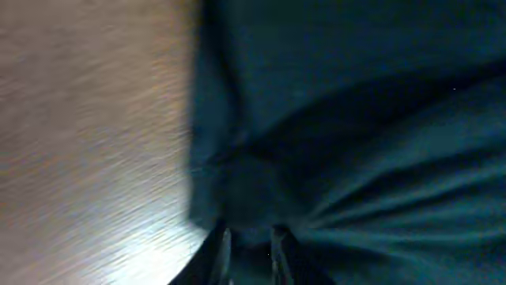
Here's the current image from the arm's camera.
Report the distance the dark fabric seen at (349,150) lies ahead of the fingertips along the gripper's heading.
A. 2.5 cm
B. 4.7 cm
A.

What move in the plane at right angles to the fingers makes the tool tip face the dark fabric seen at (349,150) head-on?
A. left: 4.1 cm, then down: 2.2 cm
B. right: 4.1 cm, then up: 2.2 cm
C. left: 4.1 cm, then up: 2.2 cm
D. right: 4.1 cm, then down: 2.2 cm
B.

